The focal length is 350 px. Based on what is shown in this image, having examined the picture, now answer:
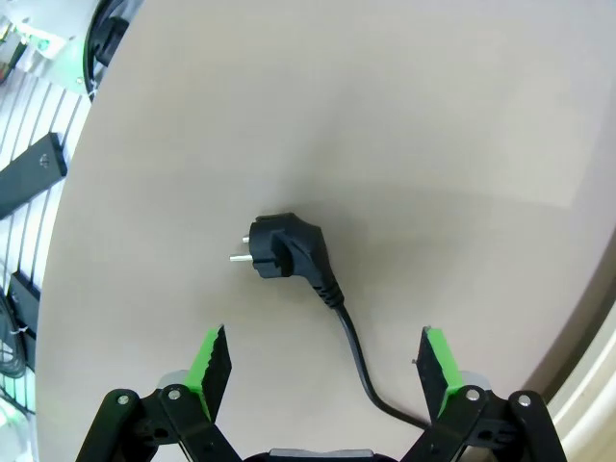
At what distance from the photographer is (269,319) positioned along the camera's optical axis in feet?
0.744

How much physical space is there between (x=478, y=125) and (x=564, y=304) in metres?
0.160

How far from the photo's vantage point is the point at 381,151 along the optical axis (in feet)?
0.667

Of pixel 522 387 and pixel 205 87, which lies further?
pixel 522 387

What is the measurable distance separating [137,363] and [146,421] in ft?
0.580

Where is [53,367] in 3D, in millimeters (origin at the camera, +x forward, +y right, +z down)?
(242, -233, 117)

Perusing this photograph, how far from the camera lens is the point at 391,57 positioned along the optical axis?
0.190 meters

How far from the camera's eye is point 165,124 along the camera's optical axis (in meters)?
0.200

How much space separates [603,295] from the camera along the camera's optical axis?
22.1 cm

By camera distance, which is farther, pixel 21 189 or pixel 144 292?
pixel 21 189

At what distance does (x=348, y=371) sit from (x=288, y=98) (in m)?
0.187

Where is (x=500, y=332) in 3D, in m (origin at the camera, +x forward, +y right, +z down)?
(0.228, 0.144, 0.070)

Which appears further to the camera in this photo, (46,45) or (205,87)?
(46,45)

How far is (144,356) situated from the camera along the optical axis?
236 millimetres

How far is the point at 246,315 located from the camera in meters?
0.227

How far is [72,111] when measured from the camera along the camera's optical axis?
32.9cm

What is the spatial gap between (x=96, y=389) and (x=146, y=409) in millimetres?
218

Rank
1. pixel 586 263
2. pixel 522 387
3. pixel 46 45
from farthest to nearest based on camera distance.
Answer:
pixel 46 45, pixel 522 387, pixel 586 263

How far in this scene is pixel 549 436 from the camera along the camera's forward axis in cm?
6.5

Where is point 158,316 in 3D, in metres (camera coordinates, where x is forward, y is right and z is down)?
(0.228, -0.107, 0.055)

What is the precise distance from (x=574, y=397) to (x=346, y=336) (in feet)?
0.596

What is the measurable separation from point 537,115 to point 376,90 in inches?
4.64

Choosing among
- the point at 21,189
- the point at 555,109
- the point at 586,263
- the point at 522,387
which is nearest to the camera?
the point at 555,109
